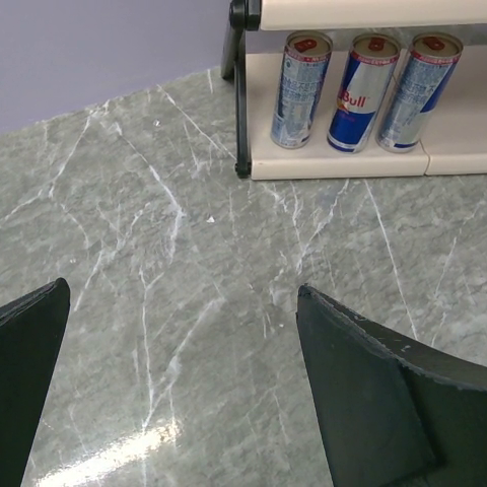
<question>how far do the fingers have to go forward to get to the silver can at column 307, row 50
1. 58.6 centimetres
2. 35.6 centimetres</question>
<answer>2</answer>
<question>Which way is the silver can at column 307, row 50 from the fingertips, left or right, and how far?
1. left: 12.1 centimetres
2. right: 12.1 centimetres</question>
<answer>2</answer>
